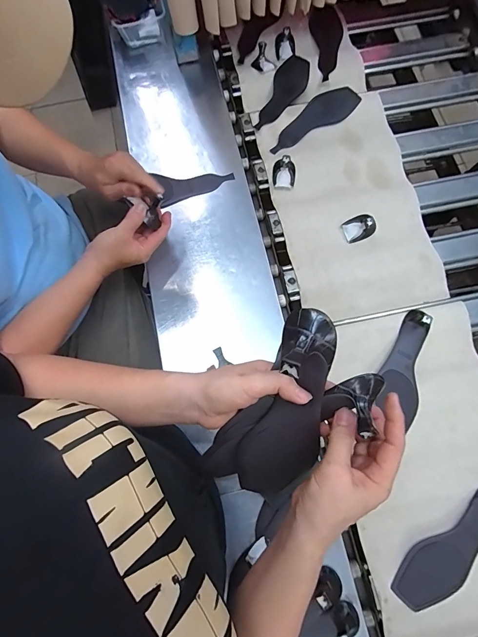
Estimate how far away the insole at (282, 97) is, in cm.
79.5
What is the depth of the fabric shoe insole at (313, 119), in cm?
78.1
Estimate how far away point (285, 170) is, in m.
0.706
